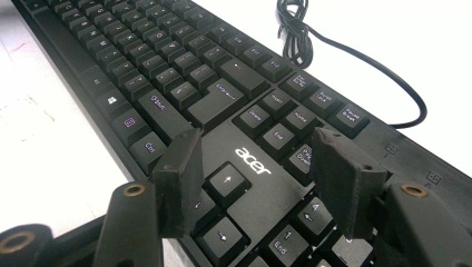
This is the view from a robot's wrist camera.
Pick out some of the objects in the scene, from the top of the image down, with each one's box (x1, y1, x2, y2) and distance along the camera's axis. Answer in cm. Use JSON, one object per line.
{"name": "black keyboard", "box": [13, 0, 472, 267], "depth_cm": 16.9}
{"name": "black coiled cable", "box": [277, 0, 427, 129], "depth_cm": 20.0}

